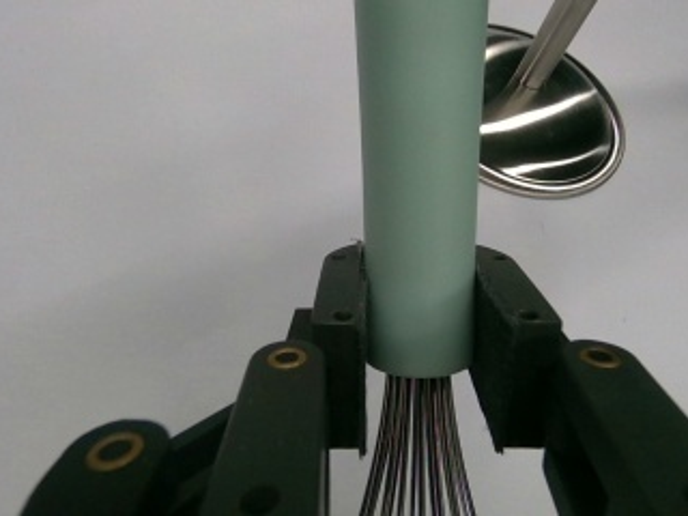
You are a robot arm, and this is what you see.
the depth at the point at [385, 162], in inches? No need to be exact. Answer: Around 3 inches.
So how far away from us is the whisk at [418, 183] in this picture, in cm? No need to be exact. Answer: The depth is 8 centimetres.
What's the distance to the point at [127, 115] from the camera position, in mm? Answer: The camera is 243 millimetres from the point at [127, 115].
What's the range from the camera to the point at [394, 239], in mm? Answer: 86 millimetres or so.
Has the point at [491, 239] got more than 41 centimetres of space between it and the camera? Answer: no
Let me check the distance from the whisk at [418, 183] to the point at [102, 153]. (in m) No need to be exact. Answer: Best guess: 0.20 metres.
